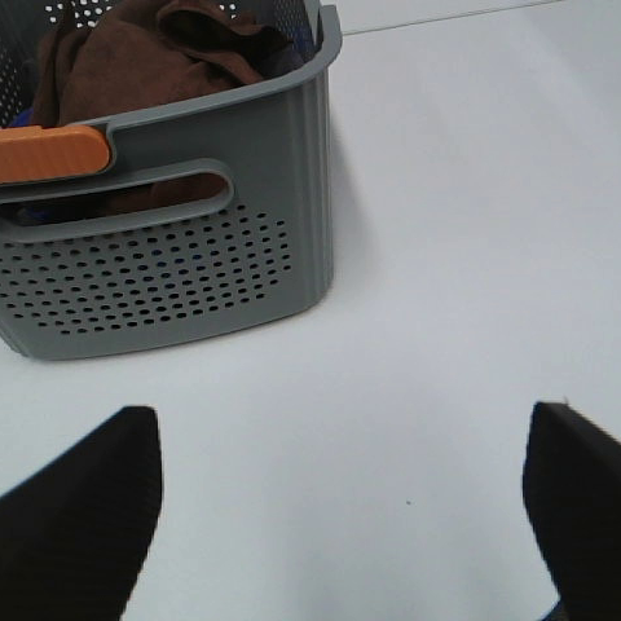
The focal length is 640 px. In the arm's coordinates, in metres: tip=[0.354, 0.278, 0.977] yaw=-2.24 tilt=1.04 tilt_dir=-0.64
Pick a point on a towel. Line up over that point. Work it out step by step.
Towel: at (124, 65)
Going straight down, the gripper lands: below the image
Offset right in the image ≈ -0.147 m
Offset up in the image ≈ 0.331 m
Image right, in the arm's axes = (cos(yaw), sin(yaw)) = (cos(-2.24), sin(-2.24)) = (-0.620, -0.784)
Image up, in the arm's axes = (-sin(yaw), cos(yaw)) = (0.784, -0.620)
Move = offset right × image right + offset up × image up = -0.147 × (-0.620, -0.784) + 0.331 × (0.784, -0.620) = (0.351, -0.090) m
Target = tip + move = (0.354, 0.278) + (0.351, -0.090) = (0.705, 0.188) m
Distance to move = √(0.351² + (-0.090)²) = 0.362 m
Lined up before moving (within 0.02 m)? 0.362 ≥ 0.02, so no
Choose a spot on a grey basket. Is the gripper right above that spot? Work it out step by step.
Grey basket: at (176, 265)
Going straight down, the gripper lands: below the image
Offset right in the image ≈ -0.100 m
Offset up in the image ≈ 0.189 m
Image right, in the arm's axes = (cos(yaw), sin(yaw)) = (cos(-2.24), sin(-2.24)) = (-0.620, -0.784)
Image up, in the arm's axes = (-sin(yaw), cos(yaw)) = (0.784, -0.620)
Move = offset right × image right + offset up × image up = -0.100 × (-0.620, -0.784) + 0.189 × (0.784, -0.620) = (0.210, -0.039) m
Target = tip + move = (0.354, 0.278) + (0.210, -0.039) = (0.564, 0.239) m
Distance to move = √(0.210² + (-0.039)²) = 0.214 m
Lined up (within 0.02 m)? 0.214 ≥ 0.02, so no
